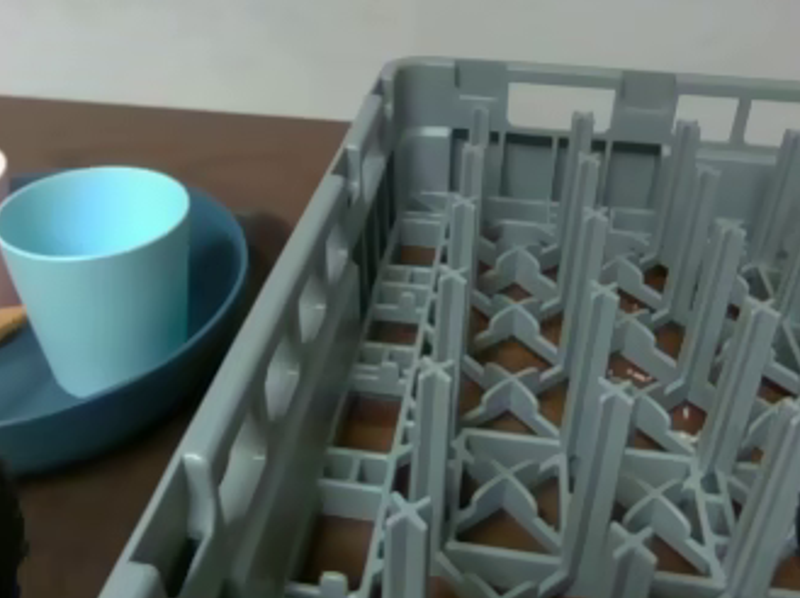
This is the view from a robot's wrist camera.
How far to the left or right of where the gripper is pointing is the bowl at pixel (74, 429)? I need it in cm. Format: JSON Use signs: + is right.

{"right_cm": -11.6}

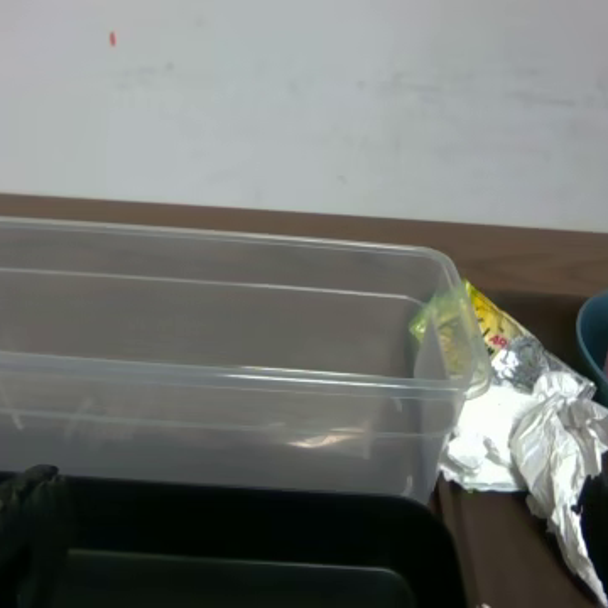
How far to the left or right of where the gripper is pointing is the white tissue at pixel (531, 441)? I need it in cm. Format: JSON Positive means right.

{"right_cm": 10.5}

